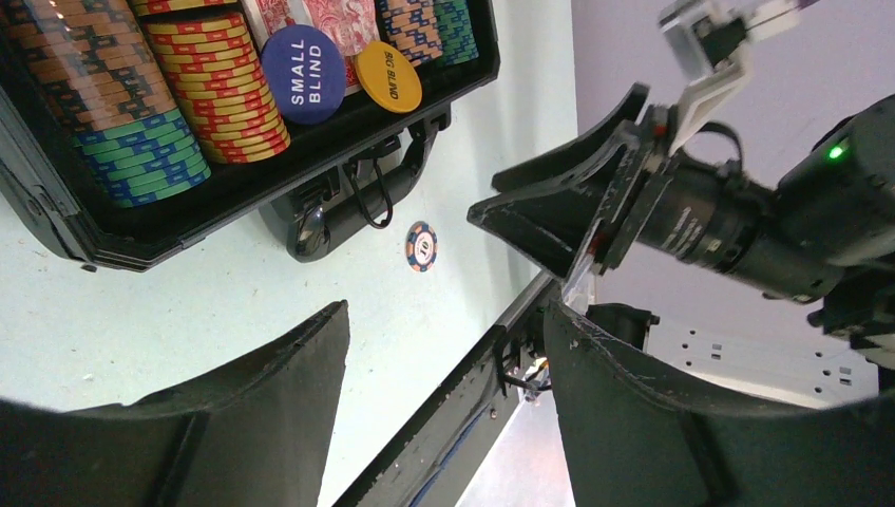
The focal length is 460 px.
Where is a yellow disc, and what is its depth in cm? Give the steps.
Position in the image: (386, 74)
Edges: (363, 50), (416, 108)
Apparent size = sqrt((416 - 363)**2 + (108 - 50)**2) = 79 px
Real size ~ 4.5 cm
Distance = focal length * real size / apparent size = 460 * 4.5 / 79 = 26.2 cm
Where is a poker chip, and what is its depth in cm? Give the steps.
Position in the image: (420, 247)
Edges: (421, 222), (421, 271)
Apparent size = 271 - 222 = 49 px
Real size ~ 4.2 cm
Distance = focal length * real size / apparent size = 460 * 4.2 / 49 = 39.4 cm
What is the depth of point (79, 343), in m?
0.185
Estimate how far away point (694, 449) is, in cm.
5.8
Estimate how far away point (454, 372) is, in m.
0.455
